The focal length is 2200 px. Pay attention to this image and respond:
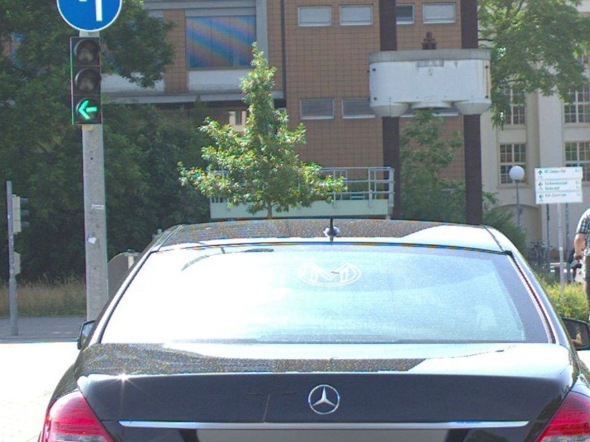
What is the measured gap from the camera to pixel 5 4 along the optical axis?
5898 centimetres

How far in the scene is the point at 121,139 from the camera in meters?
61.6

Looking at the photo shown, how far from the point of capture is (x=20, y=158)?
196ft

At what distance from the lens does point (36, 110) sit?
2349 inches

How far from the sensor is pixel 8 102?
58.7 metres

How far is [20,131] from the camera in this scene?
64.1m

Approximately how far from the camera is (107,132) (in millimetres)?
61320

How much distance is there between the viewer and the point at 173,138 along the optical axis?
67113mm

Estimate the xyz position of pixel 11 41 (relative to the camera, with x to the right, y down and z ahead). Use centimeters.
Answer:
(-899, -568, 7066)

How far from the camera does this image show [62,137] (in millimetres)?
59644
